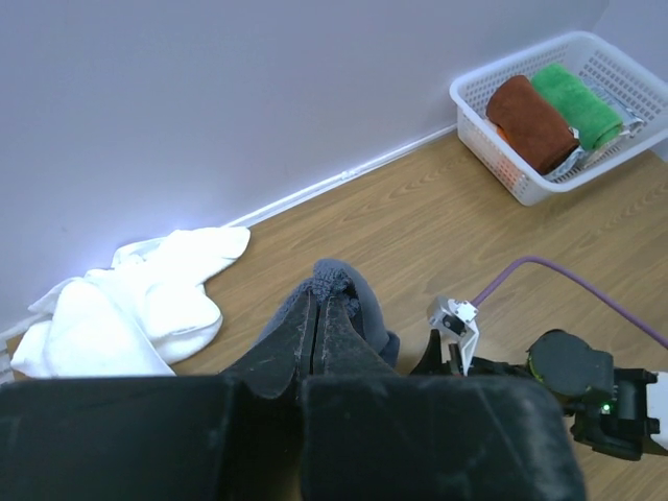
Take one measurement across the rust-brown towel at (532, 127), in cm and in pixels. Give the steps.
Actual span ≈ 15.2 cm
Edge pixels: (498, 90), (563, 160)
Span in pixels = √((563 − 498)² + (160 − 90)²) = 96 px
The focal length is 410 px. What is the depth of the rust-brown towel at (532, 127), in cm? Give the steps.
Depth = focal length × actual span / span in pixels = 410 × 15.2 / 96 = 64.9 cm
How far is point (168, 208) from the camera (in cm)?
56.4
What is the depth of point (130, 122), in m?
0.434
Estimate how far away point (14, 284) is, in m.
0.526
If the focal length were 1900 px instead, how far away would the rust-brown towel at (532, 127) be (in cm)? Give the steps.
Depth = focal length × actual span / span in pixels = 1900 × 15.2 / 96 = 300.8 cm
